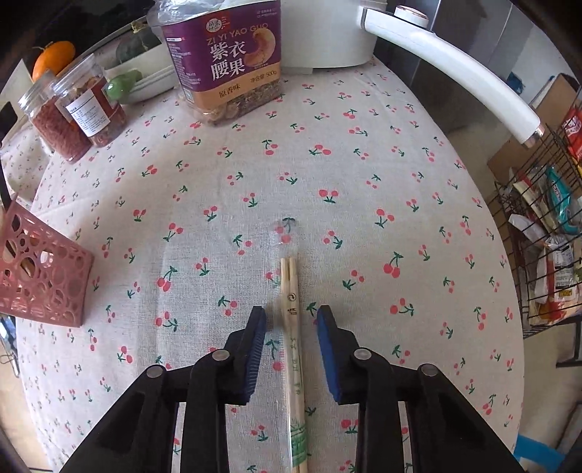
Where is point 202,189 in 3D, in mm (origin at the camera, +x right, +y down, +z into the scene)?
(-68, -50, 155)

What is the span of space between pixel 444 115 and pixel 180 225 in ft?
2.401

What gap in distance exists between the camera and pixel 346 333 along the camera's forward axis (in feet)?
0.302

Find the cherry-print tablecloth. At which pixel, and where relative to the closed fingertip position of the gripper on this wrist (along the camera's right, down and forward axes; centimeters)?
[364,164], offset (5.7, -11.0, 3.4)

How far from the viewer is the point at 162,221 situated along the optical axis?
0.147 metres

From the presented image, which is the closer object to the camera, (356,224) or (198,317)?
(198,317)

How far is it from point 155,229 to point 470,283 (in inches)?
9.52

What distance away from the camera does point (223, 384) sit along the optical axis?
0.218 ft

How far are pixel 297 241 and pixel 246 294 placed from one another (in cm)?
4.6

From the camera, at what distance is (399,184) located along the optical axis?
0.158 m

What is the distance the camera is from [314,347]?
121 mm

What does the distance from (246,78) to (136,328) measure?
216 mm

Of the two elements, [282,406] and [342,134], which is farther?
[342,134]

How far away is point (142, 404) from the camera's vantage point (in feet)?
0.164

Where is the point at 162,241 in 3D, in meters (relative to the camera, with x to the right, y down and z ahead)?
(-0.093, -0.010, 0.141)

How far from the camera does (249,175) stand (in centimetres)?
15.8

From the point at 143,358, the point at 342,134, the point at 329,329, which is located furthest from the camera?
the point at 342,134

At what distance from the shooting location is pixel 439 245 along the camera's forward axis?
0.463 feet

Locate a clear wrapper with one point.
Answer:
(293, 328)
